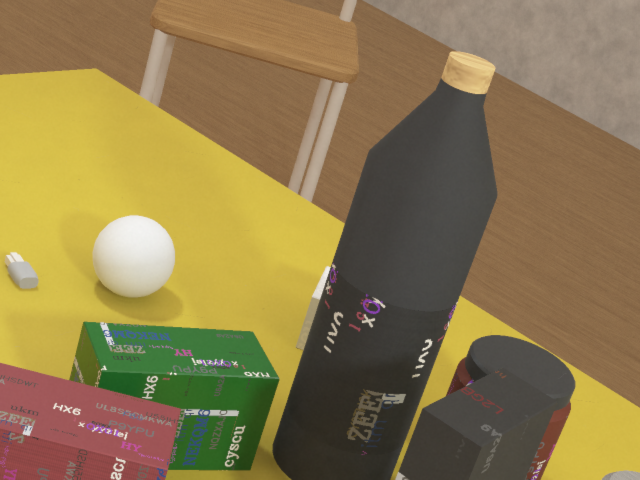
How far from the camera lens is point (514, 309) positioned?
294.3 cm

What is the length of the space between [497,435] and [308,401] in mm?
222

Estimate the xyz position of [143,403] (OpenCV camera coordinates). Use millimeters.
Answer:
(-108, 100, 791)

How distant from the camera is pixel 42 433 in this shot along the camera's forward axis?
28.92 inches

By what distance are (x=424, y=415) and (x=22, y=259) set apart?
47.4 centimetres

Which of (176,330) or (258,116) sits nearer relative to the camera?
(176,330)

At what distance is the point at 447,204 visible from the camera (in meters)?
0.79

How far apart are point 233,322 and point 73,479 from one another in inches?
13.40

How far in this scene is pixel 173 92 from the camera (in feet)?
11.75

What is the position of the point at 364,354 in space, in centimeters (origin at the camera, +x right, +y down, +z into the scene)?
(2.9, 7.5, 84.0)

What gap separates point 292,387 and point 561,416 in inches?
7.51

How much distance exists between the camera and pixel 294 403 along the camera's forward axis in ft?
2.91

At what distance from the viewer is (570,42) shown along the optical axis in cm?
453.8

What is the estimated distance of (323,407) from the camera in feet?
2.83

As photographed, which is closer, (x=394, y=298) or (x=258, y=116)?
(x=394, y=298)

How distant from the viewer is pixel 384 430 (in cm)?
86.8

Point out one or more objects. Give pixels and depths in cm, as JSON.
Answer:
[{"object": "box", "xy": [189, 379], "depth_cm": 83.0}, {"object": "bottle", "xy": [392, 285], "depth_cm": 81.8}]

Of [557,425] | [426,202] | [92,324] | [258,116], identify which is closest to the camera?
[426,202]
